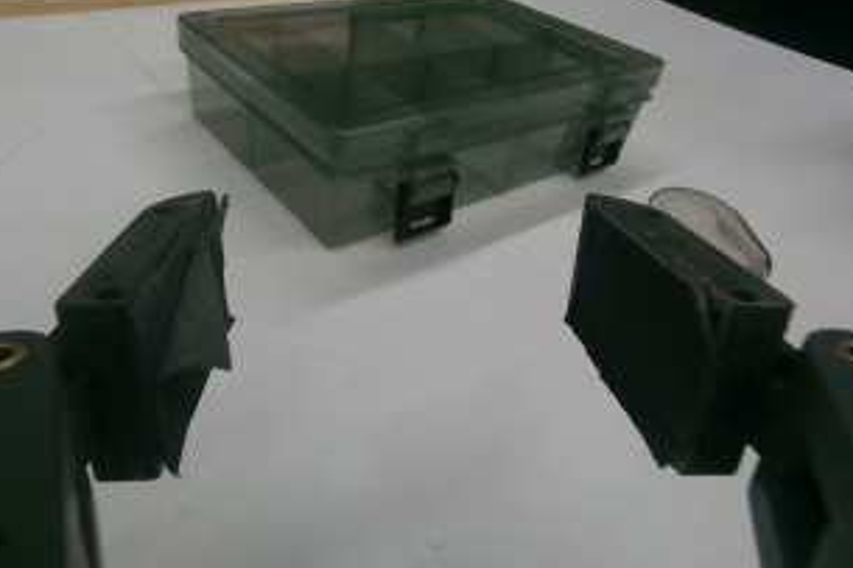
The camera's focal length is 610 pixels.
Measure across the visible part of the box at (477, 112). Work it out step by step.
Actual size: about 21.2 cm
Opposite edges: (212, 134), (647, 99)
Apparent size = sqrt((647 - 212)^2 + (134 - 99)^2) = 436 px
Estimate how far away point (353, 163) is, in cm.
20.8
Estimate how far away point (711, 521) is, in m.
0.16
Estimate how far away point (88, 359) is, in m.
0.07
